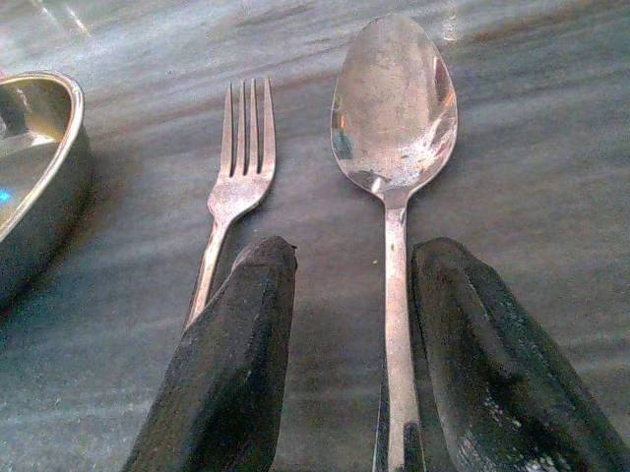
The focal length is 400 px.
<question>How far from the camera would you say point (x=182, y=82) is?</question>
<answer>193 mm.</answer>
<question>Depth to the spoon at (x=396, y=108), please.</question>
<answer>128 mm.</answer>
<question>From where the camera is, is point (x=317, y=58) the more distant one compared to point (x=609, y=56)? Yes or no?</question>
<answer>Yes.</answer>
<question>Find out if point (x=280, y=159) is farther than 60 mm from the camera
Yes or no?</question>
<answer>Yes.</answer>
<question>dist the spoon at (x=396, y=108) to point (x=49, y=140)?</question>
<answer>160 mm.</answer>
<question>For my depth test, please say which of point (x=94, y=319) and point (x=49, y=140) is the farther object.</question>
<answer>Point (x=49, y=140).</answer>
